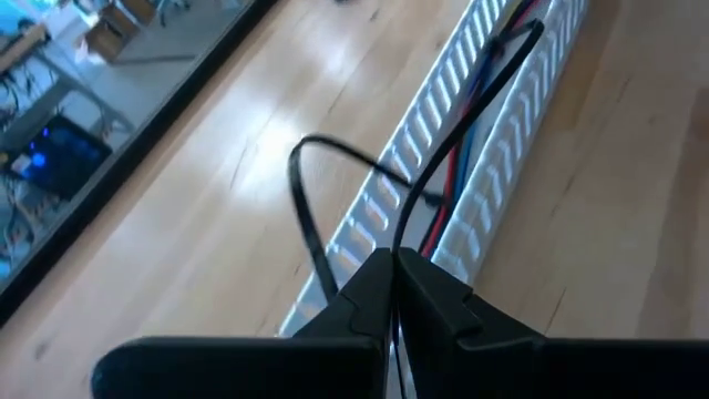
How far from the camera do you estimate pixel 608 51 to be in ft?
0.683

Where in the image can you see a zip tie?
(297,180)

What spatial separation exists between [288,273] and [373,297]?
158 millimetres

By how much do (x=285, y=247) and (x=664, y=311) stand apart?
0.191 meters

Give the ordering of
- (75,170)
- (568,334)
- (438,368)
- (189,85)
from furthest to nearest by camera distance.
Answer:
(75,170)
(189,85)
(568,334)
(438,368)

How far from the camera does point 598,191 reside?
16.7 centimetres

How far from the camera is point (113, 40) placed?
358.0cm

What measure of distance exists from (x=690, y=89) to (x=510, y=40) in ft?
0.345

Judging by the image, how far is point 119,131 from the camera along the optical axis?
2.576m

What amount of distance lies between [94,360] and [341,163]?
224mm

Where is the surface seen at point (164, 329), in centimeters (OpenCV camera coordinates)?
(-13.0, 8.6, 24.0)

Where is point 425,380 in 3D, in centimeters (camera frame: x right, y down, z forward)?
(1.4, 3.7, 7.4)

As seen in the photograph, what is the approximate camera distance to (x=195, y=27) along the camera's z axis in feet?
11.218

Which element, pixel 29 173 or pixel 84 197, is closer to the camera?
pixel 84 197

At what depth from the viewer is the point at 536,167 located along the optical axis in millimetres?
188

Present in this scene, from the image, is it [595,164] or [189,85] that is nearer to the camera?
[595,164]

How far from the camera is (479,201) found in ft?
0.500

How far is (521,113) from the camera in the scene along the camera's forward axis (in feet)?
0.554
